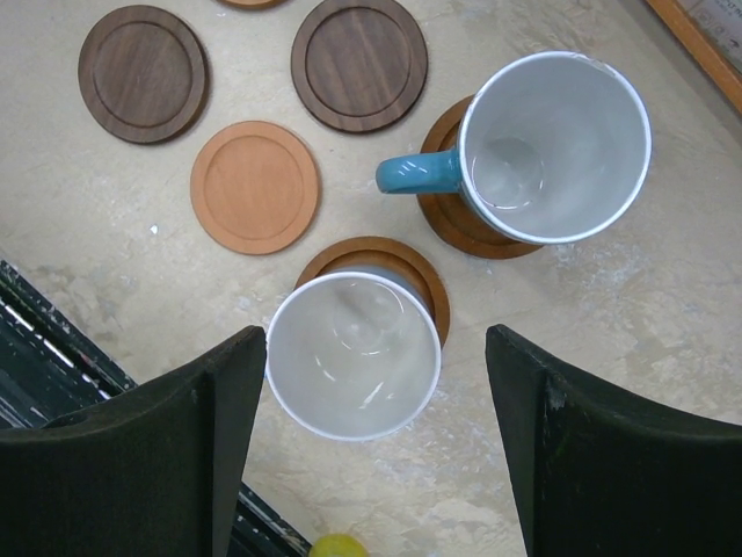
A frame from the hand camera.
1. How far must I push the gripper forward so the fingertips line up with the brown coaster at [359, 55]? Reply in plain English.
To be level with the brown coaster at [359, 55], the gripper must still advance 22.1 cm.
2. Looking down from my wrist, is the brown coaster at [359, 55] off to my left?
Yes
